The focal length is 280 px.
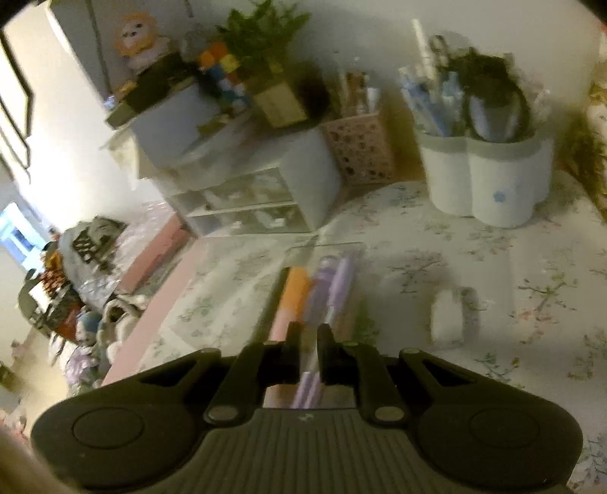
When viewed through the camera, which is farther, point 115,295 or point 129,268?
point 115,295

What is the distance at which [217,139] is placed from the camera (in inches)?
11.06

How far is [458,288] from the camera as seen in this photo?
20.6cm

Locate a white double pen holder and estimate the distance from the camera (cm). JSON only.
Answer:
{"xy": [485, 179], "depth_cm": 19.5}

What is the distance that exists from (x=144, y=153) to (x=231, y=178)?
109mm

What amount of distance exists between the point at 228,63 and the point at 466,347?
39.4 cm

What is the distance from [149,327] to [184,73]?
0.354 metres

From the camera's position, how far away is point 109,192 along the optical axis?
2.586 feet

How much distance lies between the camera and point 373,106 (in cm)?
27.0

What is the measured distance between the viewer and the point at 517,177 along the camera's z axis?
17.5 centimetres

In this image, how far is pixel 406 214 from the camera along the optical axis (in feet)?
0.940

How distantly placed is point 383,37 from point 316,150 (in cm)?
16.9

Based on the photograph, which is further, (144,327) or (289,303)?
(144,327)

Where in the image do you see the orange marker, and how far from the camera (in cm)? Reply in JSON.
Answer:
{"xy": [298, 289], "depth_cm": 20.4}

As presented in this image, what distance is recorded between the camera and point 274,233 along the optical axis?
35.4 cm

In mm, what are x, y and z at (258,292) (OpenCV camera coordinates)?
(-50, 30, 295)

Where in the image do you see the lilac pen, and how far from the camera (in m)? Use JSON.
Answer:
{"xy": [334, 289], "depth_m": 0.198}

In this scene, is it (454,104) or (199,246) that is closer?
(454,104)

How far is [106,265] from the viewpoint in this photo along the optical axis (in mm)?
565

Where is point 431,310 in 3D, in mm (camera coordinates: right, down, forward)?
(98, 36, 202)
